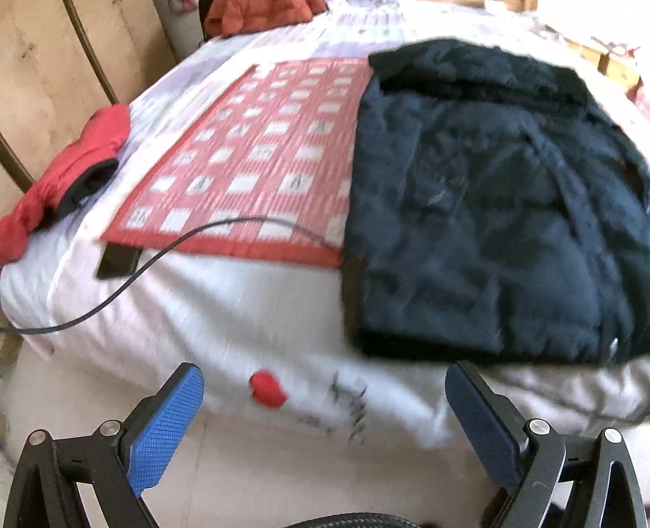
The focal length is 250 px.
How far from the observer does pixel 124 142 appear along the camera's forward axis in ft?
1.641

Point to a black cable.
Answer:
(132,278)

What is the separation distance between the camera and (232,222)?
1.032ft

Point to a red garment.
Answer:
(65, 174)
